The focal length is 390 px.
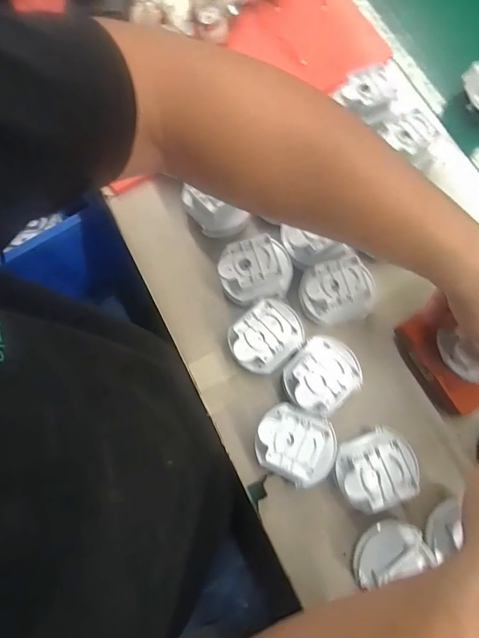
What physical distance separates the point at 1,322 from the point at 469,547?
0.28 metres

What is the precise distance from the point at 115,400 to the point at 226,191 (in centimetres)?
17.0

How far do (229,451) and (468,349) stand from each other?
0.23 meters

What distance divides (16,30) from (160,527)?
30.5cm

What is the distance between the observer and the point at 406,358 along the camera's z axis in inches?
14.95

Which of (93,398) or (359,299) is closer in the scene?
(93,398)

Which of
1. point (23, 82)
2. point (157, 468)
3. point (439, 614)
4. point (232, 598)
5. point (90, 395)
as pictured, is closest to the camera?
point (23, 82)

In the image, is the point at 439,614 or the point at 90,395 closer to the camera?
the point at 439,614

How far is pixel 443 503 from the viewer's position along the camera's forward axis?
0.34m

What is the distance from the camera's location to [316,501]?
348 millimetres

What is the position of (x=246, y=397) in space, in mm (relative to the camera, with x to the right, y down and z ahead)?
(7, 77, 378)

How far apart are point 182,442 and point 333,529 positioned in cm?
15.5

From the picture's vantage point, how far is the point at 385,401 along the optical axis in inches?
15.60

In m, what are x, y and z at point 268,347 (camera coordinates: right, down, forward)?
(0.025, 0.025, 0.339)

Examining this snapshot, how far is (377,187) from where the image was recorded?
226 millimetres

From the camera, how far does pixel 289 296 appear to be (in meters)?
0.40

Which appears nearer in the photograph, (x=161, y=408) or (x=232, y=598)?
(x=161, y=408)

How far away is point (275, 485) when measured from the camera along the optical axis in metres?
0.35

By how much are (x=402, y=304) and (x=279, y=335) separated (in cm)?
15.7

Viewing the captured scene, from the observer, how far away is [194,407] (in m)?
0.37

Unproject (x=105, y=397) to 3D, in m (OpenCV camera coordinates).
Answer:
(-0.095, 0.056, 0.273)

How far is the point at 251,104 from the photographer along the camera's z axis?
0.20m

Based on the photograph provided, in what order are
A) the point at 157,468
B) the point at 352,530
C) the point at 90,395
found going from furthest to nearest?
the point at 352,530
the point at 157,468
the point at 90,395
